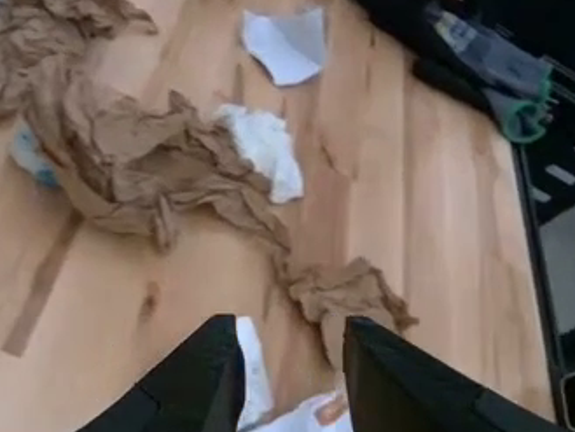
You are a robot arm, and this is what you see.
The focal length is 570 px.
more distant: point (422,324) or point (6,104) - Point (422,324)
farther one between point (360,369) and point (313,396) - Point (313,396)
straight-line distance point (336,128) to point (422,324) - 17.8 cm
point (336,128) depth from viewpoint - 48.5 cm
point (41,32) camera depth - 34.8 cm
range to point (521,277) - 50.2 cm
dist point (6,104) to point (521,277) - 42.4 cm
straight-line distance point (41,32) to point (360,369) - 33.5 cm
